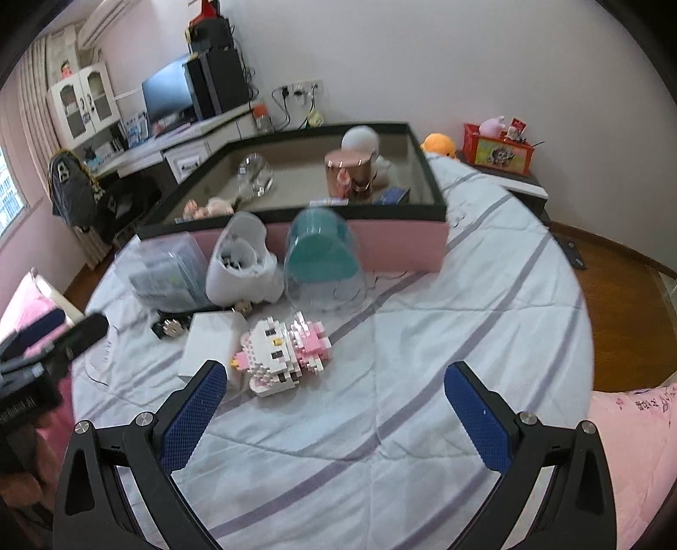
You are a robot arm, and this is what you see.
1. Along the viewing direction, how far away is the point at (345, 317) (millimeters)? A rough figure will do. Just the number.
176
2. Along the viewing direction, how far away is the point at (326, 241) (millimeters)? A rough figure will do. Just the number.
146
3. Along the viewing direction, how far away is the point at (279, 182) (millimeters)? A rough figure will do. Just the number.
321
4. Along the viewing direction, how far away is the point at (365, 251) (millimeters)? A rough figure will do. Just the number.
187
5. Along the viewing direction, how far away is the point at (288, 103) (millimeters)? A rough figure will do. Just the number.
1154
